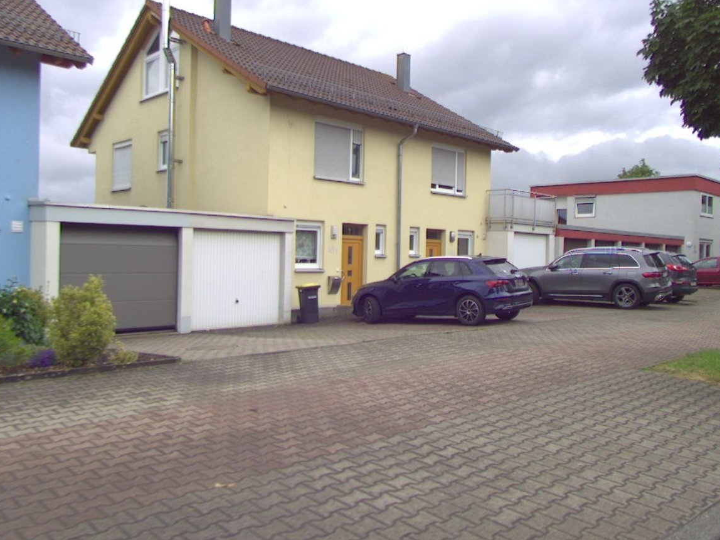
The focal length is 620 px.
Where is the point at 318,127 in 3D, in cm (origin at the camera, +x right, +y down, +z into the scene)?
(-113, -372, 1665)

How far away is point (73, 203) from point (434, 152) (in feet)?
39.8

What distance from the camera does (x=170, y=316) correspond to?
12881mm

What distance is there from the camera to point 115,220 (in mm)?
11774

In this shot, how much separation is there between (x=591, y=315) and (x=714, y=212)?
28.0 meters

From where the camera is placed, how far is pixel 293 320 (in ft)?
49.8

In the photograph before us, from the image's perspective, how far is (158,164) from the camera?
756 inches

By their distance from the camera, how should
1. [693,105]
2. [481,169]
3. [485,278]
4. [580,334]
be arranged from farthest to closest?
[481,169] > [485,278] > [580,334] > [693,105]

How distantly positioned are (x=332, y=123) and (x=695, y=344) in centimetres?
1039

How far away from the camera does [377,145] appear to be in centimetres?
1821

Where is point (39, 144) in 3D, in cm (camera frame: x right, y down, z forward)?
(-612, -230, 1154)

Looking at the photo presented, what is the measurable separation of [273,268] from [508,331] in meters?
6.08

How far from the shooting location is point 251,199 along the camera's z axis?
52.5 ft

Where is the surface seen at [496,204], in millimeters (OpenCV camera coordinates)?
(4793, -2211, 22142)

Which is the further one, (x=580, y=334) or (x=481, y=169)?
(x=481, y=169)

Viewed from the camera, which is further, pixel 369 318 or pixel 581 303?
pixel 581 303

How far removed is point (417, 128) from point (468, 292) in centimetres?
766

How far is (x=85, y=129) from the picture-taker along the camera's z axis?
73.6 feet

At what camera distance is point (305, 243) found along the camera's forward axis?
659 inches

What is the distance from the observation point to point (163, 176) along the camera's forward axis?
1888 centimetres

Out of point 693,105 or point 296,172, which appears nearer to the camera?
point 693,105

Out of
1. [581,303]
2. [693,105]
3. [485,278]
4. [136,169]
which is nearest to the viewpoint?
[693,105]

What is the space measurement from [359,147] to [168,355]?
11.5 m
